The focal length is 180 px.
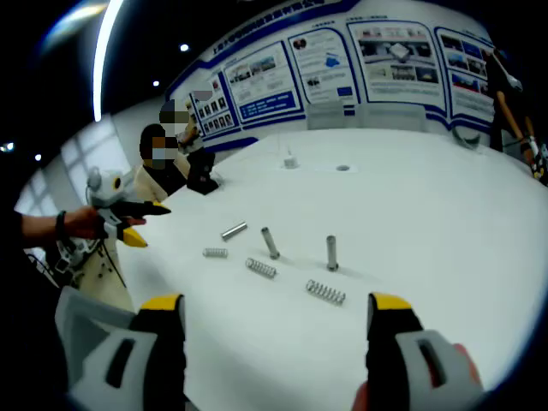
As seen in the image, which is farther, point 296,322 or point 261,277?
point 261,277

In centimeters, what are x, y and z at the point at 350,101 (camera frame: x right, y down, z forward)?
(83.8, -126.3, 164.7)

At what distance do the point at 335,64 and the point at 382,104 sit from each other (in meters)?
1.285

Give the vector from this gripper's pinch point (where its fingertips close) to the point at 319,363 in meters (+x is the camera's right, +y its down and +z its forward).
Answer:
(0.041, 0.096, 0.009)

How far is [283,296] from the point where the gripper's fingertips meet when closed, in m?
0.107

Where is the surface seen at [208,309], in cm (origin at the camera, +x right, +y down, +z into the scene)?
(-10.1, 14.4, 22.4)

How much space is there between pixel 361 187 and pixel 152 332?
0.424 metres

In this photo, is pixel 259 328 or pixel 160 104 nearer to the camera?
pixel 259 328

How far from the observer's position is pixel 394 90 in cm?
126.5

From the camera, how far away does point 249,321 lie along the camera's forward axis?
0.649 feet

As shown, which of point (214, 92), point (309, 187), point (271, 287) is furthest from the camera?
point (214, 92)

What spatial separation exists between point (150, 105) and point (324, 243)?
16.951ft

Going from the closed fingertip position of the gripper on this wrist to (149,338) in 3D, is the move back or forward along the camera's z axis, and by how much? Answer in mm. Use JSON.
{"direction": "back", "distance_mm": 77}

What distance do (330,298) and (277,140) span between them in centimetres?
95.3

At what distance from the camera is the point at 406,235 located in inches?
9.21

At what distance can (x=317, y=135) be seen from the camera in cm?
89.0

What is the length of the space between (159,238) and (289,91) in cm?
229.3

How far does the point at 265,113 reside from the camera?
236.9cm

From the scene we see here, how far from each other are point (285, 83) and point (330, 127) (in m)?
0.905

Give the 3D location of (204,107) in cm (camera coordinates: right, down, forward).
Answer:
(-142.3, -204.6, 287.9)

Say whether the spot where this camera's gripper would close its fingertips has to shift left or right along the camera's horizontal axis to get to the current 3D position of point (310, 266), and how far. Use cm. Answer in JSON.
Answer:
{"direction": "right", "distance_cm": 4.4}

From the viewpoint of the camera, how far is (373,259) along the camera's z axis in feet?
0.736

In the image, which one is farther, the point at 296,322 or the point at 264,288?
the point at 264,288

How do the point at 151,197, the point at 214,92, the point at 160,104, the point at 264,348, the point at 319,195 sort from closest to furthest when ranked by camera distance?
the point at 264,348 < the point at 319,195 < the point at 151,197 < the point at 214,92 < the point at 160,104

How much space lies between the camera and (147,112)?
3.132 meters

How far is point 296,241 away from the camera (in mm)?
299

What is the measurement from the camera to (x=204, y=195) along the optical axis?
590 mm
